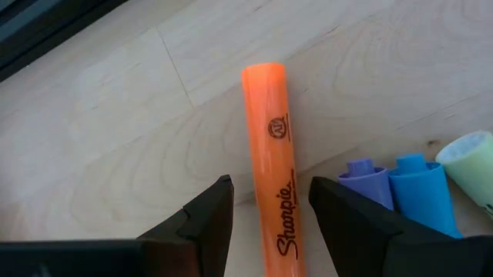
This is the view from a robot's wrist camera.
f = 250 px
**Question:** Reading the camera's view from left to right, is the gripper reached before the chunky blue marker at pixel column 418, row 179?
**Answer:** yes

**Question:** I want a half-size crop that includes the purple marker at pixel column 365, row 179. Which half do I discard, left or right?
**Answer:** left

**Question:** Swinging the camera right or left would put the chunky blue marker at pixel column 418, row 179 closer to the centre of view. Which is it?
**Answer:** right

